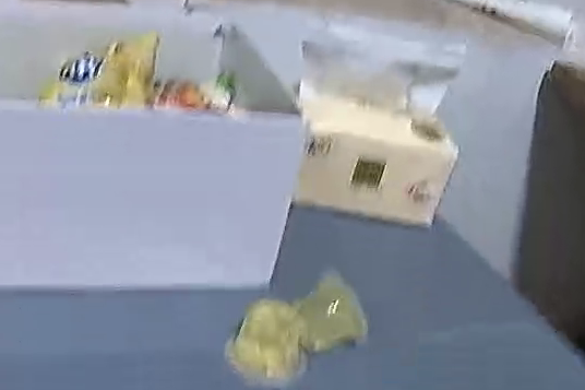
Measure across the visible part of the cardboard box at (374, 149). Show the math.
Physical size ≈ 8.4 cm
Edge pixels: (362, 214), (383, 109)
Size in pixels = √((383 − 362)² + (214 − 109)²) = 107 px
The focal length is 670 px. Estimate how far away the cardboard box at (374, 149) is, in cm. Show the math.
Depth = focal length × physical size ÷ size in pixels = 670 × 8.4 ÷ 107 = 52.6 cm
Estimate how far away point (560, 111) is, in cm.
81.2
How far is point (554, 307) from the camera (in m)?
1.09
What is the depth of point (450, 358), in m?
0.41
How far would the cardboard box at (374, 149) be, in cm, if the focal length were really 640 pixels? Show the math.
Depth = focal length × physical size ÷ size in pixels = 640 × 8.4 ÷ 107 = 50.2 cm
